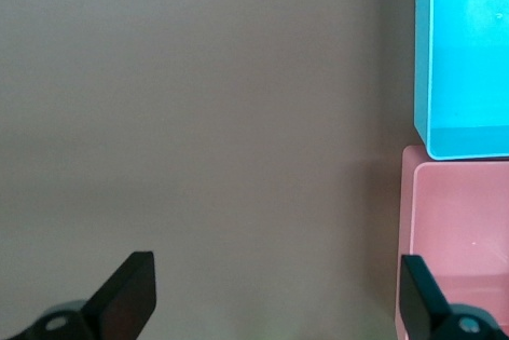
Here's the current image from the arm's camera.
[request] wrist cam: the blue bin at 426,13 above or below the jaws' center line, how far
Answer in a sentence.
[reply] In the end effector frame, the vertical misalignment between the approach axis and the blue bin at 426,13 is 5.1 inches up.
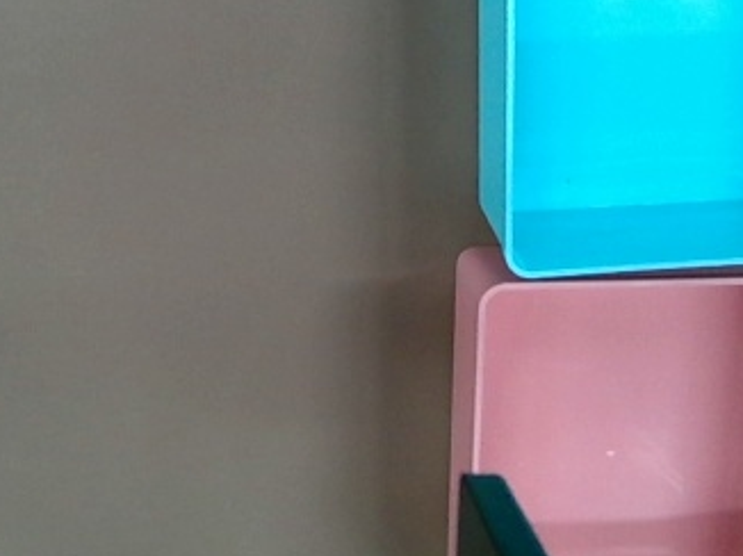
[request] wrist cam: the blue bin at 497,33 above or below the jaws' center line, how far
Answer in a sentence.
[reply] In the end effector frame, the vertical misalignment between the approach axis and the blue bin at 497,33 is 3.8 inches up.
